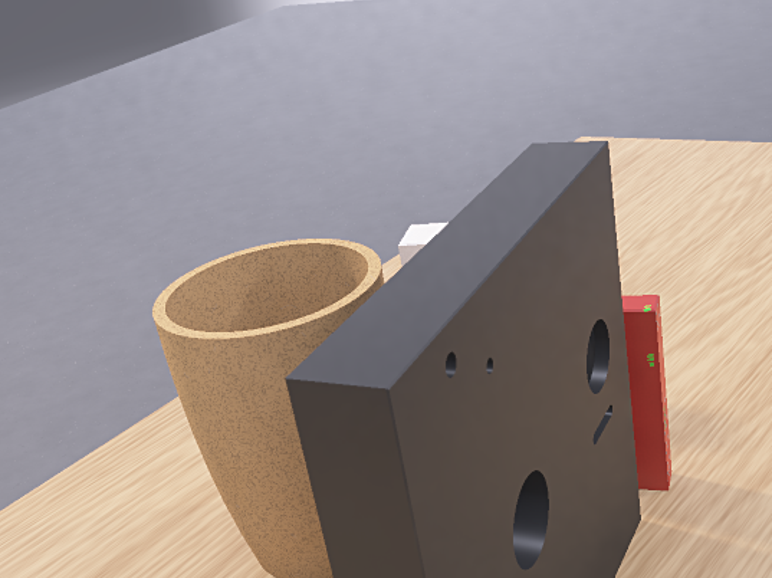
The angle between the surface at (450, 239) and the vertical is 90°.
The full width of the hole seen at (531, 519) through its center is 3 centimetres.
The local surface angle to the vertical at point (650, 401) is 0°.
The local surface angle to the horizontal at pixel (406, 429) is 90°.
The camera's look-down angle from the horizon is 23°.
